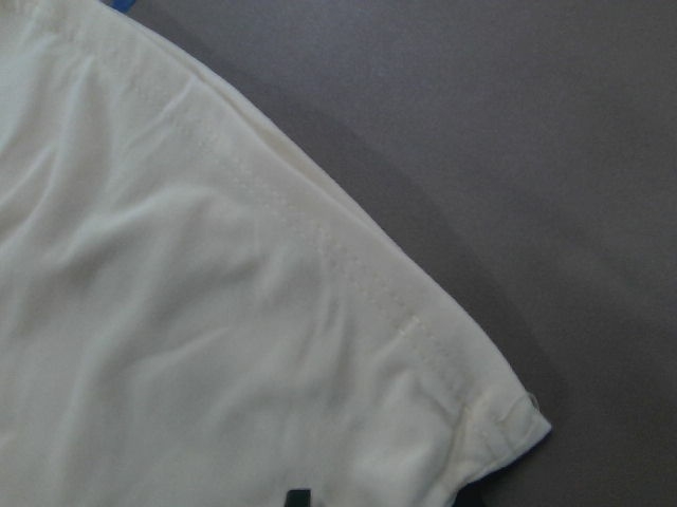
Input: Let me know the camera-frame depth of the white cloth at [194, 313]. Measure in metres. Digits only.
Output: 0.168
